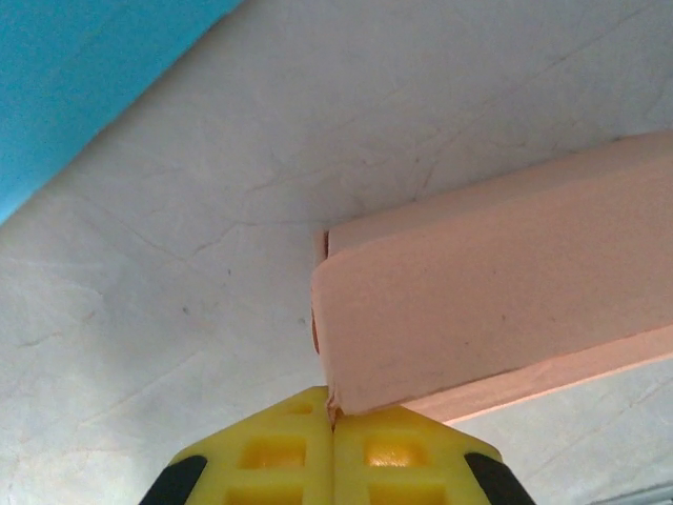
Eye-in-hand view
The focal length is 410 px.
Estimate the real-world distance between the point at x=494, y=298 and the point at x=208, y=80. They're about 0.158 m apart.
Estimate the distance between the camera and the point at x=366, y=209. Around 0.201 m.
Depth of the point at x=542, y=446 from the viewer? Somewhere near 0.238 m.
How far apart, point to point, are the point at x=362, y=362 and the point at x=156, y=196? Just about 0.156 m.
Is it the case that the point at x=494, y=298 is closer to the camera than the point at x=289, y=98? yes
